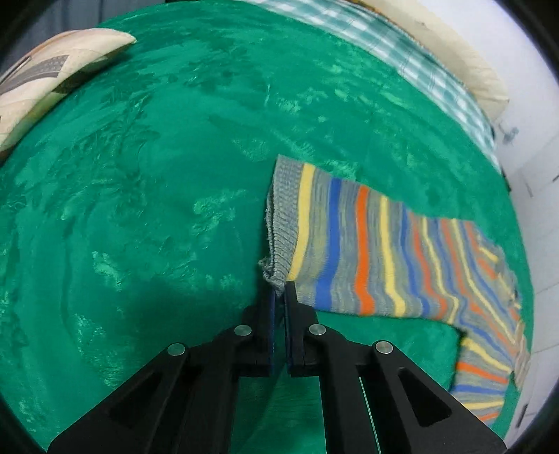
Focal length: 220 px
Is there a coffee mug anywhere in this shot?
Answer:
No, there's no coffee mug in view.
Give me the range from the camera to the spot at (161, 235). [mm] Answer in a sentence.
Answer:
The distance between the lens and the spot at (161, 235) is 119 millimetres.
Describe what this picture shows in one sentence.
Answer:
A dark gripper is at the edge of a striped cloth lying on a wrinkled green fabric surface, with some checkered fabric in the background.
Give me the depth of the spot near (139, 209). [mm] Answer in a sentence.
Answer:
From where the picture was taken, the spot near (139, 209) is about 120 millimetres away.
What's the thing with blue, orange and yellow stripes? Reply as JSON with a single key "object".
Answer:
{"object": "striped cloth"}
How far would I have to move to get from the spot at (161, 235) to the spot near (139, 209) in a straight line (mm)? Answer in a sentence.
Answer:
The distance of the spot at (161, 235) from the spot near (139, 209) is about 25 millimetres.
